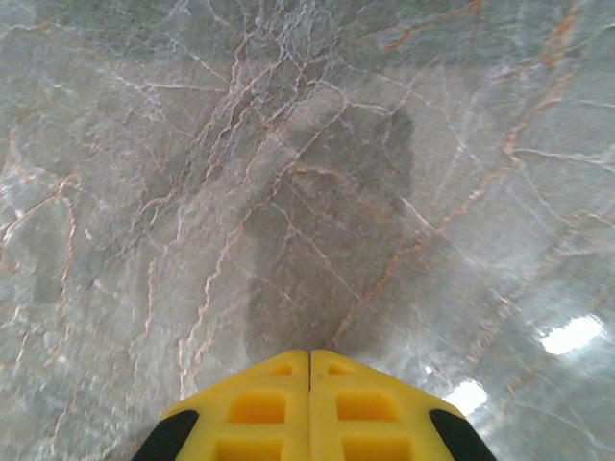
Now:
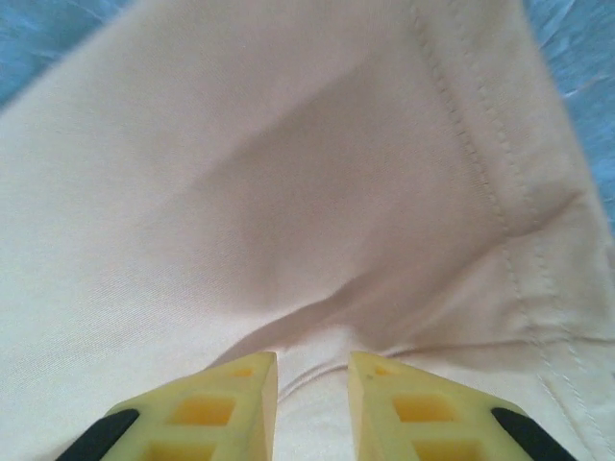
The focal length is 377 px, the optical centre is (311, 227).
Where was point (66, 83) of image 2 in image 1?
out of view
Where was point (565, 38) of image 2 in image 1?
out of view
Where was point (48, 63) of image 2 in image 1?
out of view
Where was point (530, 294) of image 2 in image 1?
out of view
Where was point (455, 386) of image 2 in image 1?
on the gripper
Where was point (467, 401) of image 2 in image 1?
on the gripper
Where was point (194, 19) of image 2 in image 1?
out of view
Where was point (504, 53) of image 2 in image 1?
out of view
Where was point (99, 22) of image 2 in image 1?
out of view
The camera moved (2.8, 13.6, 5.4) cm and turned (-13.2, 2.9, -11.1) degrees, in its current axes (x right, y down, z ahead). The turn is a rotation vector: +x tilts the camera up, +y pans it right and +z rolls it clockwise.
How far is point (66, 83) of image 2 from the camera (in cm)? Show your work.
In image 1: out of view, so can't triangulate
Depth by eye ≈ 9.3 cm
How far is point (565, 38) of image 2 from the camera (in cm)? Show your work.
In image 1: out of view, so can't triangulate
Depth by eye ≈ 7.9 cm
